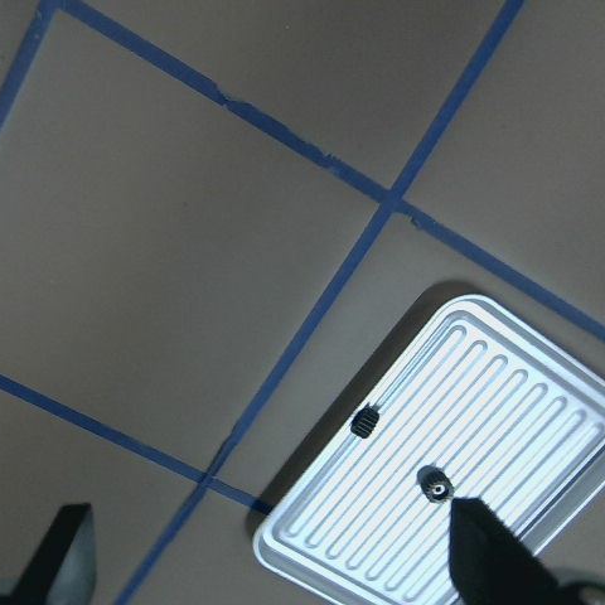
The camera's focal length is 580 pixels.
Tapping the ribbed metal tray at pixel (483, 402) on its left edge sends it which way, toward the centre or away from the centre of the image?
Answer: away from the centre
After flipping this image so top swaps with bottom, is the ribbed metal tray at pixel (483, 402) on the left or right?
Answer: right
